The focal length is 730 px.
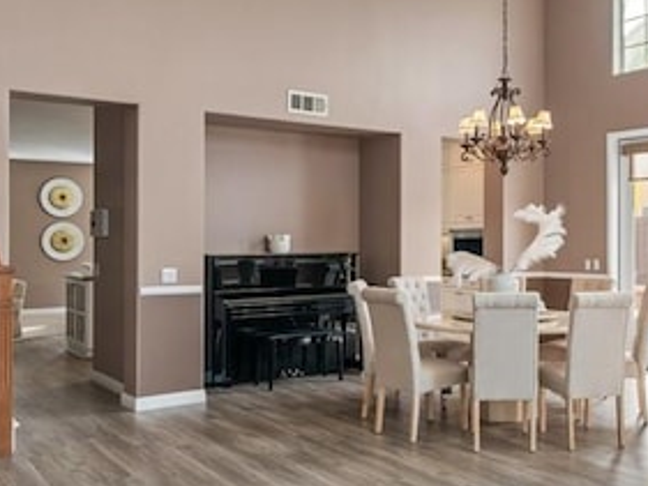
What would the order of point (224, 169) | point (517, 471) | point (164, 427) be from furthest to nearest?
1. point (224, 169)
2. point (164, 427)
3. point (517, 471)

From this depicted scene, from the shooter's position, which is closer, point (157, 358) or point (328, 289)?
point (157, 358)

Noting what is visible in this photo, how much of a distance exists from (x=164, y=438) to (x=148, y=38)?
9.80 ft

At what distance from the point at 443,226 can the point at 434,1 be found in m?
2.46

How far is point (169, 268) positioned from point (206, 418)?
1.21m

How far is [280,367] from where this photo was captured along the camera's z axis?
6898 mm

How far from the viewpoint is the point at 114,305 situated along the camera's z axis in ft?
21.3

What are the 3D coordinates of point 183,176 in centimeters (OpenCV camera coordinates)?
(-107, -54, 609)

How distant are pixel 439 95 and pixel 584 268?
2.32 meters

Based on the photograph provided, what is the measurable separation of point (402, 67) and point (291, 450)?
3864 mm

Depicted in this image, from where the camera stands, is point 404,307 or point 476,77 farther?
point 476,77

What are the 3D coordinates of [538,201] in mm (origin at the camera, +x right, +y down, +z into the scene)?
(2360, -457, 7751)

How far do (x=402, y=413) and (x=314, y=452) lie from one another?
1.11 metres

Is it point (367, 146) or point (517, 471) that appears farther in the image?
point (367, 146)

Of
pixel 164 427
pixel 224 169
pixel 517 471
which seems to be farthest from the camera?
pixel 224 169

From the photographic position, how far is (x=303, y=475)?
4182mm

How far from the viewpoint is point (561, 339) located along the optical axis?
547 cm

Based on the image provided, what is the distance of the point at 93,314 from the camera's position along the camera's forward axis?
773 cm

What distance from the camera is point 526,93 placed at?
768 cm

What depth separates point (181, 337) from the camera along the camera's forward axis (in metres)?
6.10

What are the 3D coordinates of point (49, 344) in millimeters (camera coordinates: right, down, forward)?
(-3193, 1206, 9563)

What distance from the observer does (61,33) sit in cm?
562

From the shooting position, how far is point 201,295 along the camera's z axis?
20.2 feet
